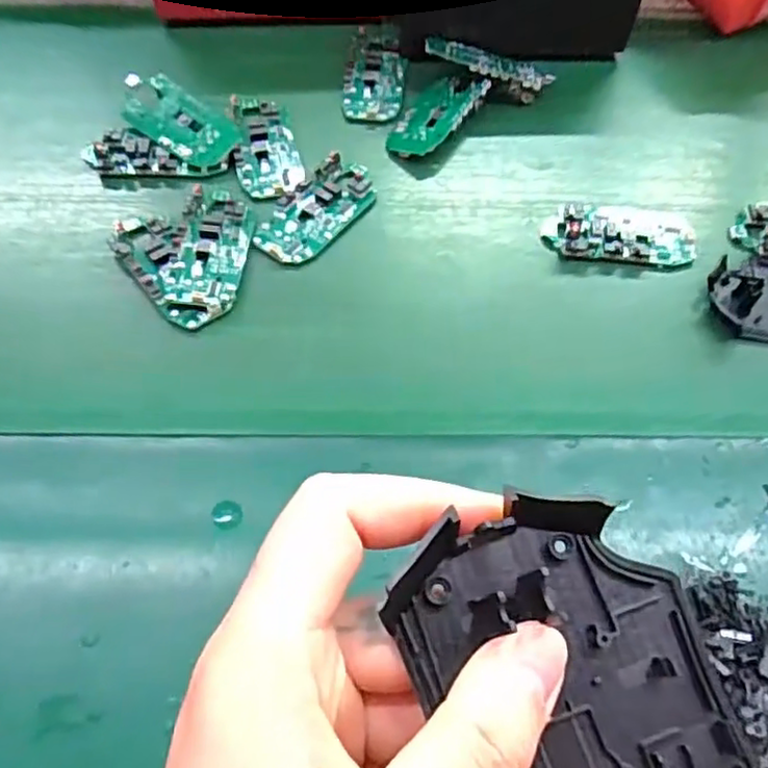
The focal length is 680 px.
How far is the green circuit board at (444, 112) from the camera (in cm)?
50.2
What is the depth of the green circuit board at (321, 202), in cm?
45.4
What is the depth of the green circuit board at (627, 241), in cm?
45.5
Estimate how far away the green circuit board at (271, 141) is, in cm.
48.2
